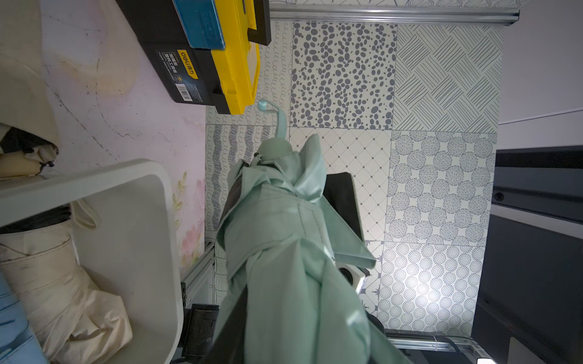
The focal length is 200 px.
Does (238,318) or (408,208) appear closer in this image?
(238,318)

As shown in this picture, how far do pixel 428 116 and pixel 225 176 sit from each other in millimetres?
709

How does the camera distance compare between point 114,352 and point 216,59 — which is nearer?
point 114,352

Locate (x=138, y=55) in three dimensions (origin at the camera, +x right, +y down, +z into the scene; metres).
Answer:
(-0.257, -0.198, 0.354)

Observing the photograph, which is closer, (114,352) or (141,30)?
(114,352)

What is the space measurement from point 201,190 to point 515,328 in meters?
2.762

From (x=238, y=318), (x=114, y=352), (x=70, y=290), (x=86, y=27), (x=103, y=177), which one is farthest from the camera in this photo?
(x=86, y=27)

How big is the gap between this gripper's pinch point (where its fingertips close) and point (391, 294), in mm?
798

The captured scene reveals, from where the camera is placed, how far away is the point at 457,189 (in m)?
0.678

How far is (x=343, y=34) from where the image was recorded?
0.674 meters

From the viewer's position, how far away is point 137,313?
236 millimetres

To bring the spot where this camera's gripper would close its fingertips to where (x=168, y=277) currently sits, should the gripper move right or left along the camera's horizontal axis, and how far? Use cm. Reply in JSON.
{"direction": "left", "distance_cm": 13.3}

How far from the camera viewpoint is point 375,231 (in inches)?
27.67

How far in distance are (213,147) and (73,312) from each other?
0.567 m

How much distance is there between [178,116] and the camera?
483 mm

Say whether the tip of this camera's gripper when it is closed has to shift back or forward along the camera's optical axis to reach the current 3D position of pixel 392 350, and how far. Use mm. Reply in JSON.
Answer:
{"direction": "back", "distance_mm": 36}

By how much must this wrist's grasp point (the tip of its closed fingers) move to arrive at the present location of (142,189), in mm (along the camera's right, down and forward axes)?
(-151, -39, 118)

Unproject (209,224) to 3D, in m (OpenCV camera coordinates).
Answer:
(-0.279, 0.158, 0.731)

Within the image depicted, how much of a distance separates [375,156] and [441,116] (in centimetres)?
24.2

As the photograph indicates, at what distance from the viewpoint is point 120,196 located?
21.0cm

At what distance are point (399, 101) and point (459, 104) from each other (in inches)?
7.49

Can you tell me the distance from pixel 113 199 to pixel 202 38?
0.254 meters

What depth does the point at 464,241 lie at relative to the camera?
69.1 centimetres

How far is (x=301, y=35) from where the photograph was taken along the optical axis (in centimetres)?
68.1

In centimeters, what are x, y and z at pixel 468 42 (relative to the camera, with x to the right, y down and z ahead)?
(58.0, -40.5, 65.5)

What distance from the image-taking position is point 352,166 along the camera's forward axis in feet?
2.275

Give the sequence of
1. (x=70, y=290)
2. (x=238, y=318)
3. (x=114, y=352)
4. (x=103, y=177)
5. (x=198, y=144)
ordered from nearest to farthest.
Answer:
(x=238, y=318) < (x=103, y=177) < (x=70, y=290) < (x=114, y=352) < (x=198, y=144)
